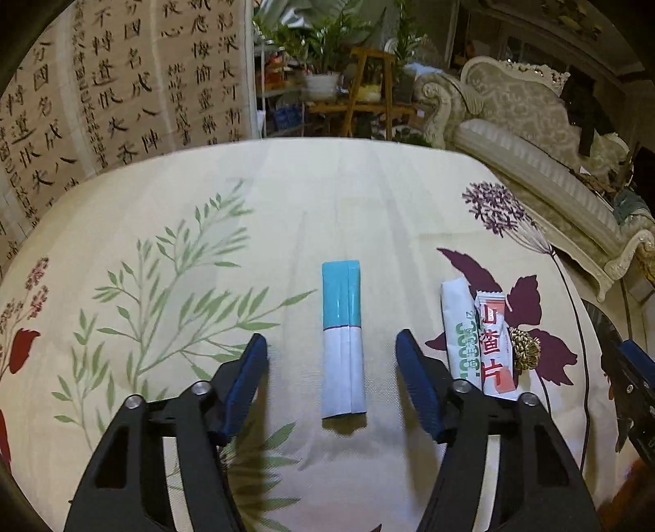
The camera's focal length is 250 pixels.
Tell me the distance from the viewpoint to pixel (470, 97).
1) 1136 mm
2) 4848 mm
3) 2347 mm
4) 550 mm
1
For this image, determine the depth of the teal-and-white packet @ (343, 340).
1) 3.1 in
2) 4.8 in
2
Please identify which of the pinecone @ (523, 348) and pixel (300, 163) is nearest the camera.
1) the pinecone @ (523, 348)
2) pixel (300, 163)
1
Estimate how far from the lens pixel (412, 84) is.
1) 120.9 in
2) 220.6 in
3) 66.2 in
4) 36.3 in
4
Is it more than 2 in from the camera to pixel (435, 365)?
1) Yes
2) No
1
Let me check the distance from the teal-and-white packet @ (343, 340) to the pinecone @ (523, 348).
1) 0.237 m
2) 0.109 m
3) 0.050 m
2
